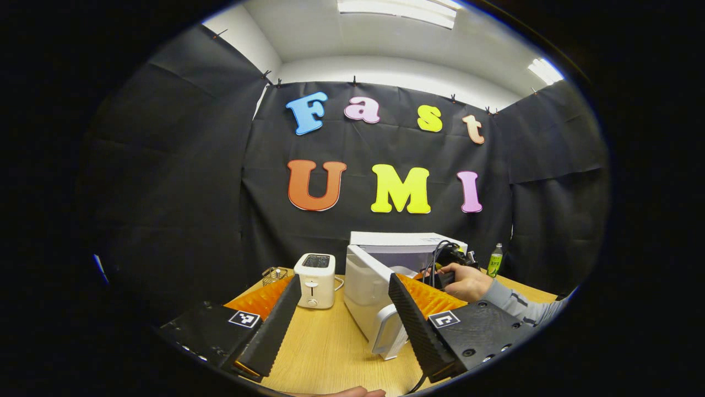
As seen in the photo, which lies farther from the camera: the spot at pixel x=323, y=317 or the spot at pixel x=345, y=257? The spot at pixel x=345, y=257.
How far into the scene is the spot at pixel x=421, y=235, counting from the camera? 26.5 inches.
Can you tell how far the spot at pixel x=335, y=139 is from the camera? 35.6 inches.
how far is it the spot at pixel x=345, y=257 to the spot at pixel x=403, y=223 14.2 inches.
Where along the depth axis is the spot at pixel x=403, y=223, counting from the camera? 34.9 inches.
